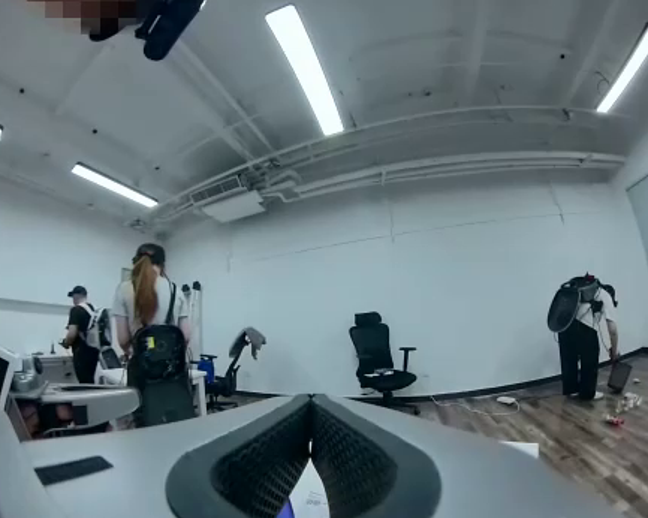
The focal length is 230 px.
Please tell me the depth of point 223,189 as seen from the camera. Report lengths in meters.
2.65 metres
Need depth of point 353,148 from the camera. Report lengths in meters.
2.65 metres
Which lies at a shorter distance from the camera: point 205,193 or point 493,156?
Point 493,156
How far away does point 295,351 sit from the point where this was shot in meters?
2.76 metres
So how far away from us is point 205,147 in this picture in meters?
2.55 metres
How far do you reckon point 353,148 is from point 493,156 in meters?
1.62 metres
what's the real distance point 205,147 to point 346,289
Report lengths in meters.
2.55 metres
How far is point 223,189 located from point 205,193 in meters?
0.28 metres
